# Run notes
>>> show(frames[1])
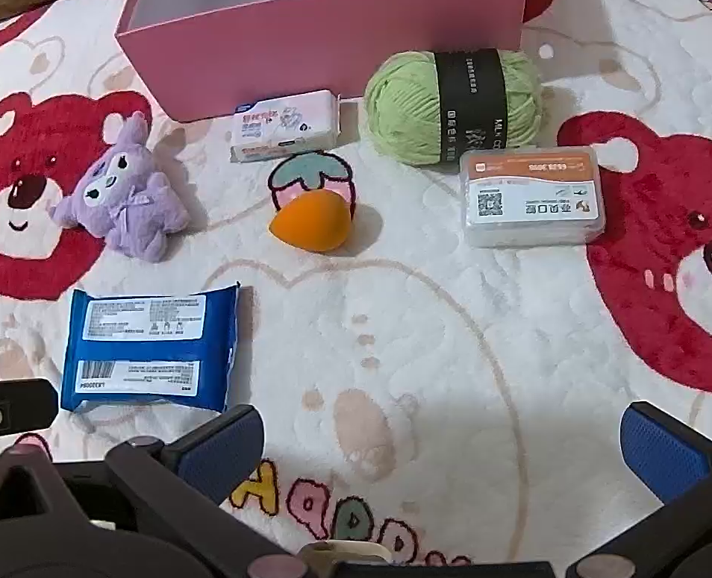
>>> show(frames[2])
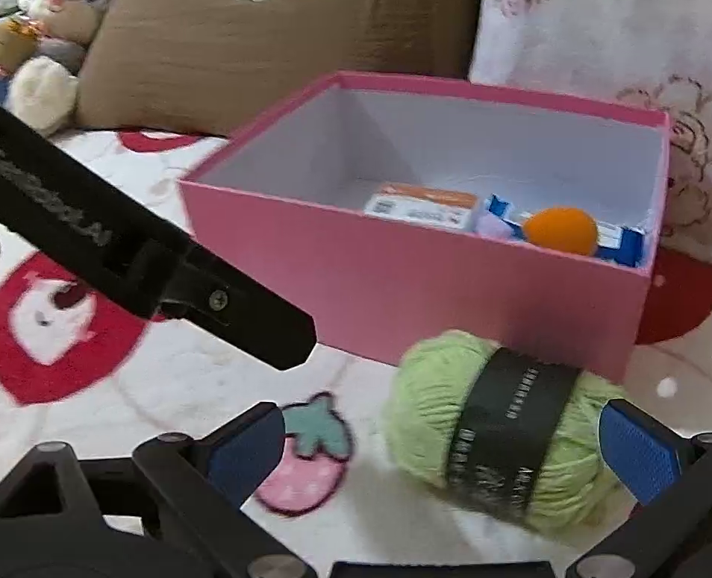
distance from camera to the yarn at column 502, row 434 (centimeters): 22.2
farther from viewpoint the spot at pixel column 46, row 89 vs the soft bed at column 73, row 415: spot at pixel column 46, row 89
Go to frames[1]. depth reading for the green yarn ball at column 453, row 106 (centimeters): 32.2
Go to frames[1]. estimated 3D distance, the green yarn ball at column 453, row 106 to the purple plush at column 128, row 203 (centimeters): 22.9
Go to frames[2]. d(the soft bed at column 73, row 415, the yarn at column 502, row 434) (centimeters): 27.2
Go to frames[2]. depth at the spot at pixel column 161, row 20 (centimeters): 62.8
